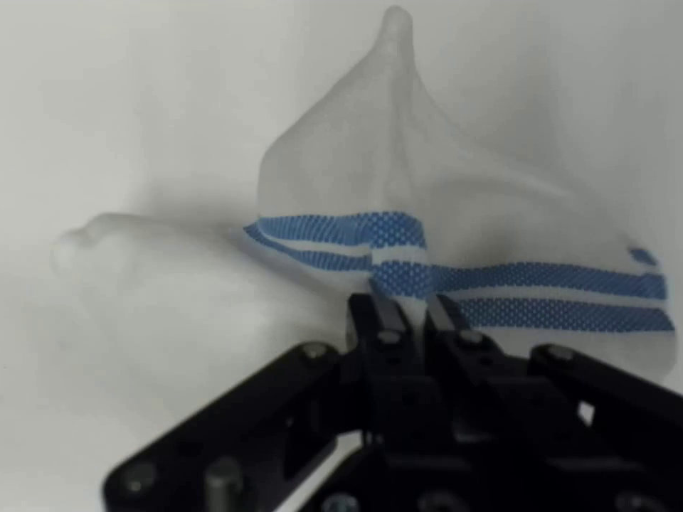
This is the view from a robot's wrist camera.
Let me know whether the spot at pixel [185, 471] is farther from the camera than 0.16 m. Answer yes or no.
no

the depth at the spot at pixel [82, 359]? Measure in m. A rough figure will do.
approximately 0.28 m

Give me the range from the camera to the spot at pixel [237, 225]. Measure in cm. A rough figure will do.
approximately 27 cm

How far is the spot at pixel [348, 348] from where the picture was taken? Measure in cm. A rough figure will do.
approximately 16 cm

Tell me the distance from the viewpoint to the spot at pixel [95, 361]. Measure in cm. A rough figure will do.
approximately 28 cm

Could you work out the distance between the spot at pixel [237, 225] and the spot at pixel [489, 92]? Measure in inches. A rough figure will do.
approximately 6 in

